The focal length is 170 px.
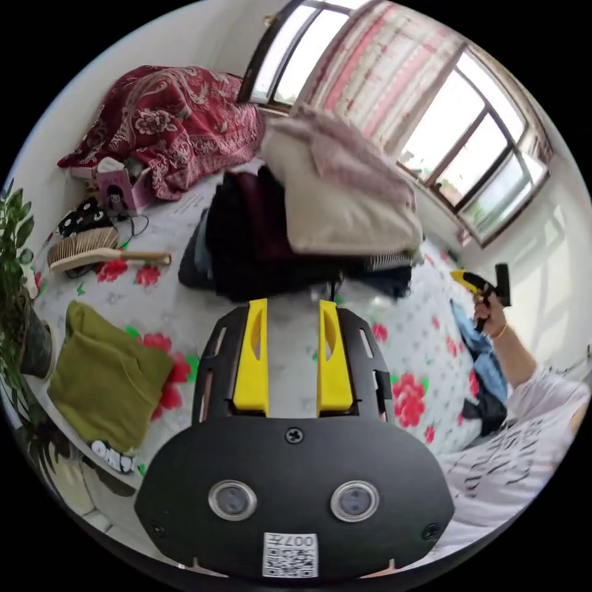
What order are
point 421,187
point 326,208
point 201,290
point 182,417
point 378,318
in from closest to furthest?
1. point 326,208
2. point 182,417
3. point 201,290
4. point 378,318
5. point 421,187

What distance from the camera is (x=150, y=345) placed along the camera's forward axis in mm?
318

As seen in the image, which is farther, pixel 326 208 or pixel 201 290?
pixel 201 290

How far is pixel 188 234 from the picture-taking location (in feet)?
1.675

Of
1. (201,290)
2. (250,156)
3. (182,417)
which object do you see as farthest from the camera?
(250,156)

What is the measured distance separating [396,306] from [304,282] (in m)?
0.504

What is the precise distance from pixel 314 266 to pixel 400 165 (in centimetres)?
173.8

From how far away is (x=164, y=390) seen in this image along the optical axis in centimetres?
28.6

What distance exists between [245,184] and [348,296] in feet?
1.583

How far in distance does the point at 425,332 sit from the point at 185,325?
94.6 cm

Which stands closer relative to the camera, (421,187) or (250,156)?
(250,156)

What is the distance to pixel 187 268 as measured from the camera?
1.234 feet

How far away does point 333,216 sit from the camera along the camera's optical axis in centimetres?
21.9

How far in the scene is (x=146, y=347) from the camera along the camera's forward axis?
0.269m

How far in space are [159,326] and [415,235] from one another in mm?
603

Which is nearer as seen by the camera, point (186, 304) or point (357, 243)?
point (357, 243)

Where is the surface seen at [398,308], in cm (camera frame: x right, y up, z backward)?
(44.5, -3.4, -69.2)

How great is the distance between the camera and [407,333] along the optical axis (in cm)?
63.0

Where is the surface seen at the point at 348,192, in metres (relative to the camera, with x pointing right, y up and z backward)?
(0.079, 0.167, -0.232)

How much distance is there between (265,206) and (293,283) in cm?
18.9

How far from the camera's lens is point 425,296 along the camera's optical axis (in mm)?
843

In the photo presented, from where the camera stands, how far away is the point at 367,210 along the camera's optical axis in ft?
0.784

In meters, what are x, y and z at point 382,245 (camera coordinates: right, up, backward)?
(0.148, 0.095, -0.272)
